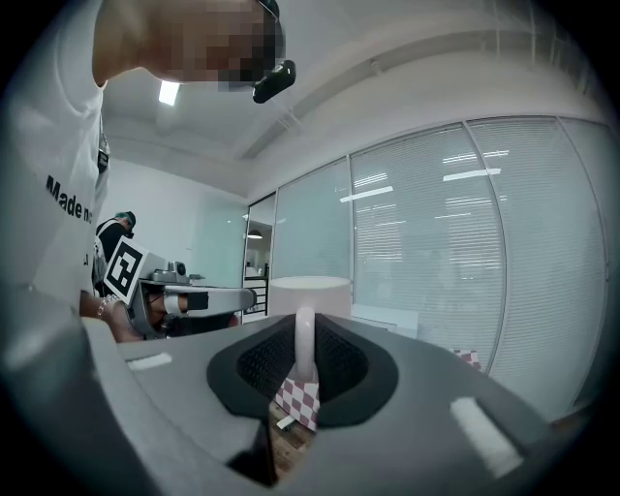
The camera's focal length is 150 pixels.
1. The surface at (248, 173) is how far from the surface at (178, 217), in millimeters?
1852 millimeters
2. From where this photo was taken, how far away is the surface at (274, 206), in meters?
2.319 meters
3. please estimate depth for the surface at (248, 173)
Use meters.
3.145 meters
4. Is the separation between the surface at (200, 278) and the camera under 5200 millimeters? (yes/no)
yes
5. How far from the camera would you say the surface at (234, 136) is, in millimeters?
2470 millimeters
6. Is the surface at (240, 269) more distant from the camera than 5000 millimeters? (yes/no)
no
